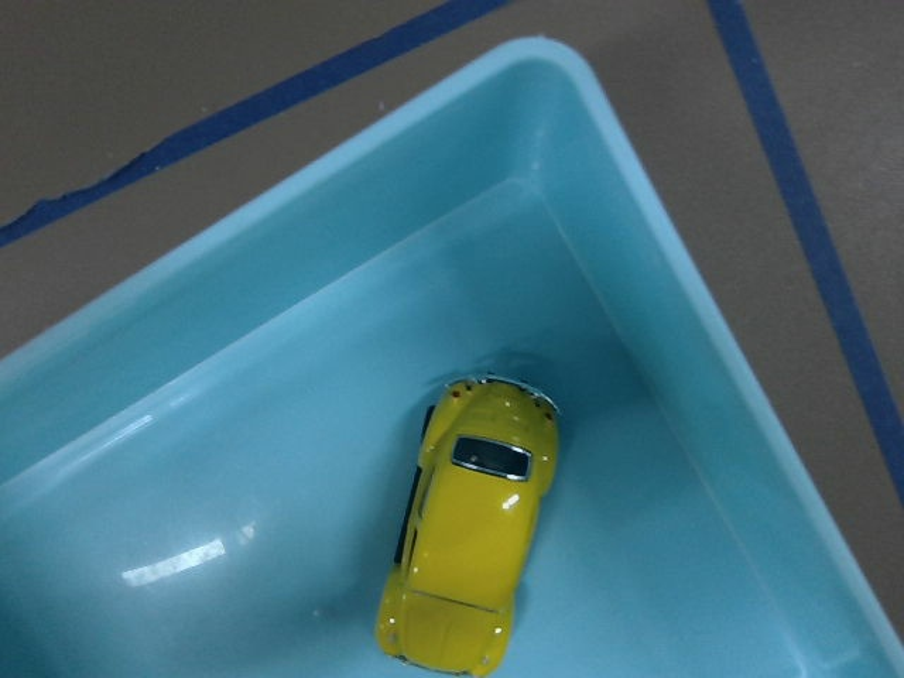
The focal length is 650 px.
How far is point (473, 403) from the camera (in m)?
0.218
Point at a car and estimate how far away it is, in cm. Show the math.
Pixel: (485, 472)
Opposite edges: (406, 508), (531, 538)
Span in the image = sqrt((531 - 406)^2 + (538 - 508)^2) = 129 px
Real span ≈ 4.3 cm
Depth = focal length * real span / span in the image = 650 * 4.3 / 129 = 21.7 cm
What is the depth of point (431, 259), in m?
0.238
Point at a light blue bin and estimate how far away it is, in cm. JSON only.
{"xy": [208, 434], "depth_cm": 24.6}
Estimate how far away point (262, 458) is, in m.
0.247
